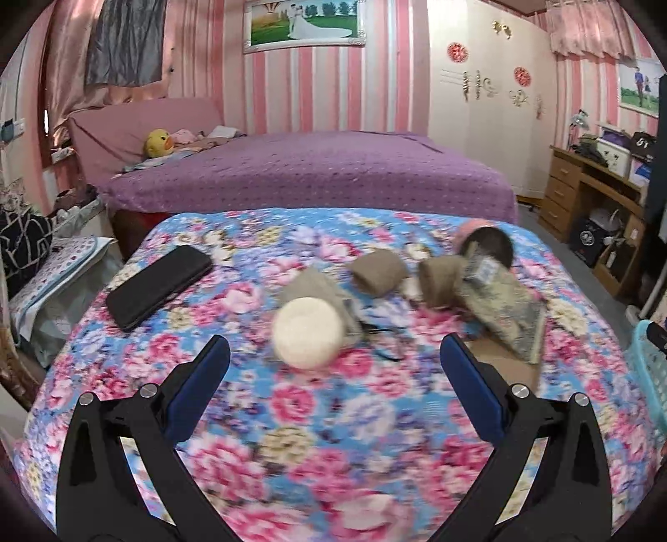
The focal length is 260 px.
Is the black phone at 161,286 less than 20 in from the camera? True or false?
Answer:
True
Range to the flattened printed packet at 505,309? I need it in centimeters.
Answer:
About 21.7 cm.
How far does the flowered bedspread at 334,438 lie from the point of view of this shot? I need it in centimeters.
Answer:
Roughly 14.7 cm from the viewpoint.
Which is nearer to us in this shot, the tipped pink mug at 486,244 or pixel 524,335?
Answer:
The nearer one is pixel 524,335.
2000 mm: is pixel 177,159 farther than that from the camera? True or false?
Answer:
False
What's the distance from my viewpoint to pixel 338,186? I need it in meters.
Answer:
Around 0.920 m.
